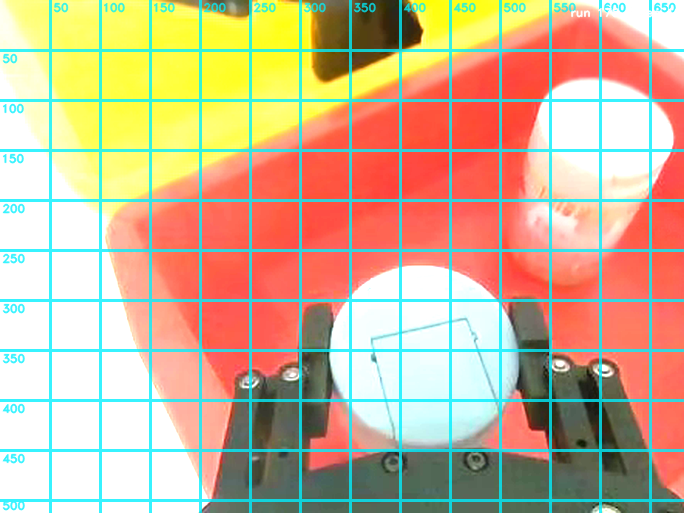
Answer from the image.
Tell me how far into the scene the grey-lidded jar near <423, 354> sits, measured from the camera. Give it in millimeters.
160 mm
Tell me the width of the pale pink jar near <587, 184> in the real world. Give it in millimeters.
46 mm
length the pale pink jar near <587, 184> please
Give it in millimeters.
88 mm
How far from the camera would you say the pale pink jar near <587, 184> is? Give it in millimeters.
214 mm
